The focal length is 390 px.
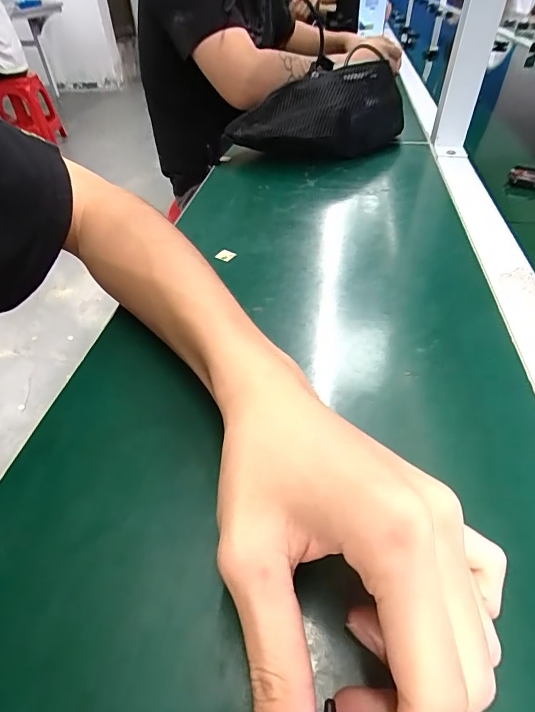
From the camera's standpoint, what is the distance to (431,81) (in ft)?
5.576

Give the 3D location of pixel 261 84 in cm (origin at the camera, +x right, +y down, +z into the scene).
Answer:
(-1.1, -51.0, 74.2)

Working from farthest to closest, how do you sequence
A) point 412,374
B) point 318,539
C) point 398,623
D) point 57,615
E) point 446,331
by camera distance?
point 446,331 → point 412,374 → point 57,615 → point 318,539 → point 398,623

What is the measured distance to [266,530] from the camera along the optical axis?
0.139 meters

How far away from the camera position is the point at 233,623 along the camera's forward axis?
0.536ft

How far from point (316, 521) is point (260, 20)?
145.9 cm

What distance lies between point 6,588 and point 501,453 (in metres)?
0.253

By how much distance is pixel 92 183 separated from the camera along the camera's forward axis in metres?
0.339

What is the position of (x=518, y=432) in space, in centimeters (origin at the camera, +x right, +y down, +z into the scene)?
(14.4, 4.4, 22.6)

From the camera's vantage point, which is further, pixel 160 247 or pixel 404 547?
pixel 160 247

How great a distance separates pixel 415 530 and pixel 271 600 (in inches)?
2.07

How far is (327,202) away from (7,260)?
32.4cm

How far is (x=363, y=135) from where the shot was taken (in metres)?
0.523

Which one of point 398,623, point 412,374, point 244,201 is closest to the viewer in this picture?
point 398,623

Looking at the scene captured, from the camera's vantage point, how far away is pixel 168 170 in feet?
3.397

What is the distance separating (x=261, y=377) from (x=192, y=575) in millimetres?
94

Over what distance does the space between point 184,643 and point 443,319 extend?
0.255 metres

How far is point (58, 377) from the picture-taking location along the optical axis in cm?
131.4

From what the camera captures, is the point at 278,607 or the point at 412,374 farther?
the point at 412,374

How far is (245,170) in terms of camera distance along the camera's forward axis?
20.44 inches

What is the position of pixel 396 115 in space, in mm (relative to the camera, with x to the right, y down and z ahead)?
(172, -320, 525)

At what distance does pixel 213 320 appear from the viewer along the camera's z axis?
21.4 centimetres

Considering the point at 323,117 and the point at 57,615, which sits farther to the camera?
the point at 323,117
